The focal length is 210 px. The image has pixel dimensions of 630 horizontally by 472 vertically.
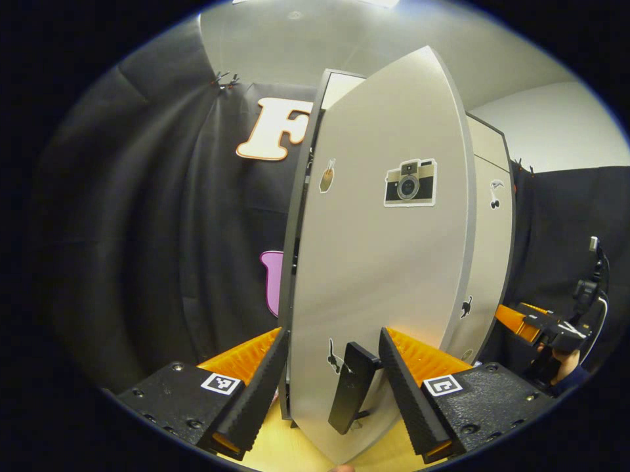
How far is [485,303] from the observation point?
0.345m

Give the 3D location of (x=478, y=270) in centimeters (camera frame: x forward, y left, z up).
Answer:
(34.1, -34.5, -8.3)

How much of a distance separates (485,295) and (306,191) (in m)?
0.468

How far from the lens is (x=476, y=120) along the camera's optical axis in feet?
1.148

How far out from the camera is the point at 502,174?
34.7 cm

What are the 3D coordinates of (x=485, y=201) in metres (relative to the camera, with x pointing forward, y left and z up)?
(0.339, -0.367, 0.089)

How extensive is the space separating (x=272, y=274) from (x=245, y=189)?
335 millimetres

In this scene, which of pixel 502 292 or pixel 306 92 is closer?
pixel 502 292

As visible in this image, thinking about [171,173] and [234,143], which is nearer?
[171,173]

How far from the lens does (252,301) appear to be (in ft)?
2.280

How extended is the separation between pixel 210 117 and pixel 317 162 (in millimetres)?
641

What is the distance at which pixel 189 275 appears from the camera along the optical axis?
615mm

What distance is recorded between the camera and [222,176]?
64.9 cm

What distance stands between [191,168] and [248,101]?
36.9 cm

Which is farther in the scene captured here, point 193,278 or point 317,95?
point 193,278

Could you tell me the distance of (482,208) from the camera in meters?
0.339

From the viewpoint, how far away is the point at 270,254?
0.686 metres
